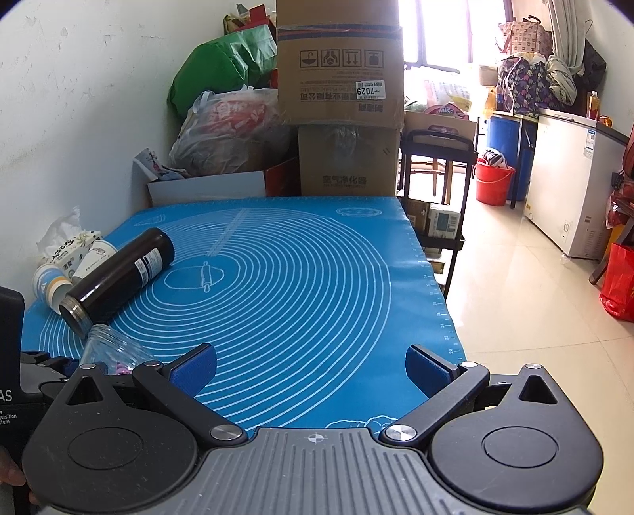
**Question:** does point 454,334 sit closer to the lens than point 333,311 does
**Answer:** Yep

**Question:** Tell me how far it is between point 118,67 and the blue mat seen at 297,285. Use inches. Leave out the unit.
**Answer:** 29.3

**Question:** What distance separates the blue mat seen at 297,285 from the camera in inches? Leave out the unit.
**Answer:** 14.6

**Question:** distance camera point 205,238
Use inches. Leave out the unit.
**Answer:** 20.0

**Question:** Judge whether point 74,350 lies more than 20 inches away from the camera.
**Answer:** Nope

**Question:** In terms of distance from the camera, by what margin does point 466,222 exceed point 118,67 in inches? Leave out the unit.
**Answer:** 45.3

